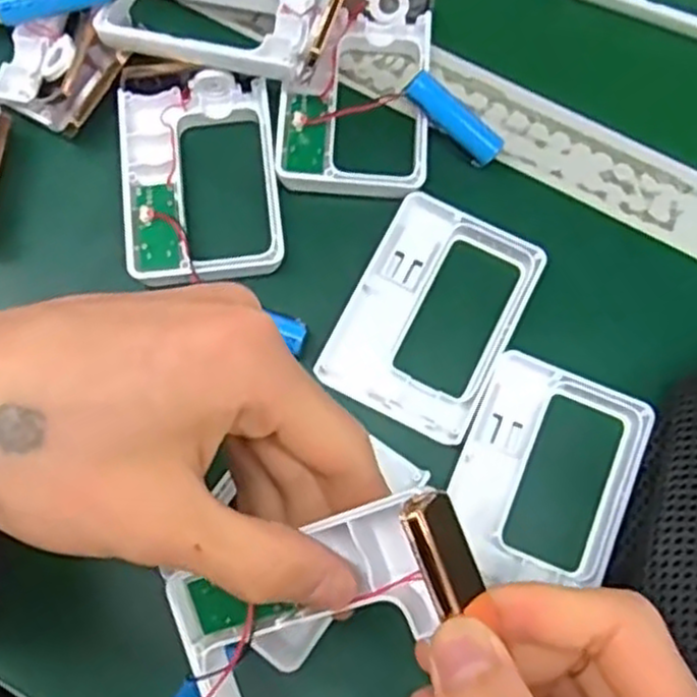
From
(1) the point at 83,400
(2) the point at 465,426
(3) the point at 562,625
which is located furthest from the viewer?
(2) the point at 465,426

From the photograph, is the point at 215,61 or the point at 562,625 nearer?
the point at 562,625

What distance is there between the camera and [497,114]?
0.37m

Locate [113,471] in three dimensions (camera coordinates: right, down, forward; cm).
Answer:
(-5.6, 2.9, 18.4)

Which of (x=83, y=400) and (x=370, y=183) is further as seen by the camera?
(x=370, y=183)

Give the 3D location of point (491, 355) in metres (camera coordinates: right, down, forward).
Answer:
(0.061, 0.003, 0.328)

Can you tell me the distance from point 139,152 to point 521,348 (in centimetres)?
19.0

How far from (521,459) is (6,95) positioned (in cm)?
27.5

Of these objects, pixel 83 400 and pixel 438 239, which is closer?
pixel 83 400

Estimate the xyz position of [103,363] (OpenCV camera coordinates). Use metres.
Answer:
(-0.058, 0.004, 0.182)

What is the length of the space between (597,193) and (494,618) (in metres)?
0.22

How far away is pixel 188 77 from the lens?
1.147ft

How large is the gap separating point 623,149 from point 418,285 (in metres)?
0.12

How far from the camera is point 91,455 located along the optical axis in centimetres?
18.2

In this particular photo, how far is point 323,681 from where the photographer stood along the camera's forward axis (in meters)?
0.29

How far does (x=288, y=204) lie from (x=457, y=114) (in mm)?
86

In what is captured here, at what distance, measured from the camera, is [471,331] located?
34.1 cm

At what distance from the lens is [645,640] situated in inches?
7.74

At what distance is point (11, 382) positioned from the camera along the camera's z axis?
182 millimetres

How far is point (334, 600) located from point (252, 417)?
0.06 metres

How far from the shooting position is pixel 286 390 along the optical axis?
194 millimetres

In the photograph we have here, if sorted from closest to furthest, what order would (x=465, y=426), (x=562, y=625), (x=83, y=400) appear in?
(x=83, y=400) → (x=562, y=625) → (x=465, y=426)

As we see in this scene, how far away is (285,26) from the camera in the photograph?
0.34 meters
